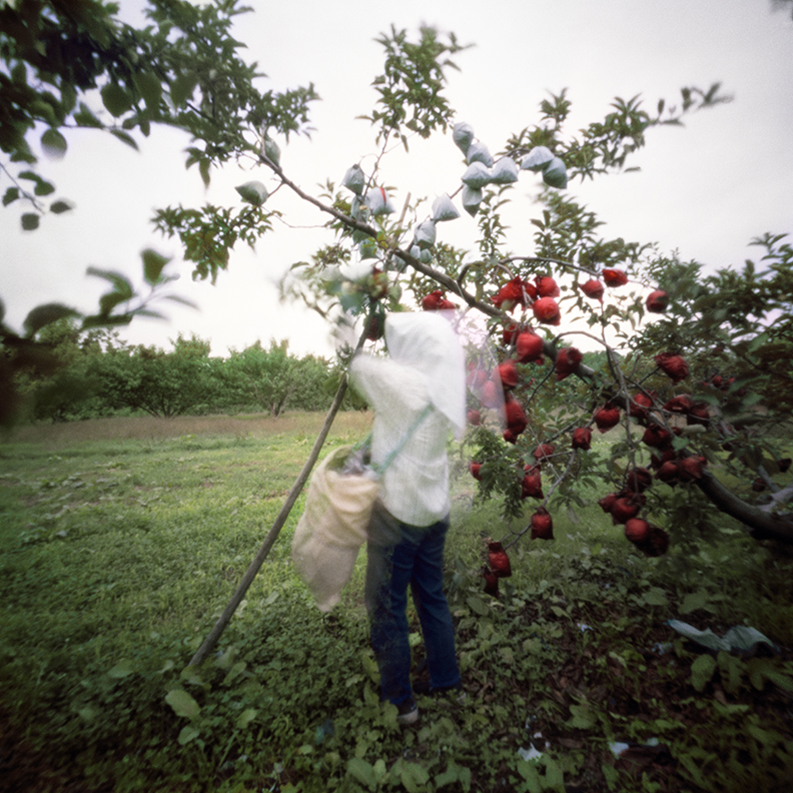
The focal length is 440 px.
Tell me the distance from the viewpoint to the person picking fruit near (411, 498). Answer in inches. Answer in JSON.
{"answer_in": 64.7}
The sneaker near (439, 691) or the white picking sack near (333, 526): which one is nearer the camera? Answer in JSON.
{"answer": "white picking sack"}
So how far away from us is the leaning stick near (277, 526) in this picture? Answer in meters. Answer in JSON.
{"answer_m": 1.752}
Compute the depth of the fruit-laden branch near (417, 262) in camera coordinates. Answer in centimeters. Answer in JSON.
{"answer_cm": 168.3}
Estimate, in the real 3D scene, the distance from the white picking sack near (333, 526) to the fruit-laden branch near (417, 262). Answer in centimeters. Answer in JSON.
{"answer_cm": 103.2}
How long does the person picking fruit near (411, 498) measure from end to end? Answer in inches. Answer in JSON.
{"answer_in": 60.8}
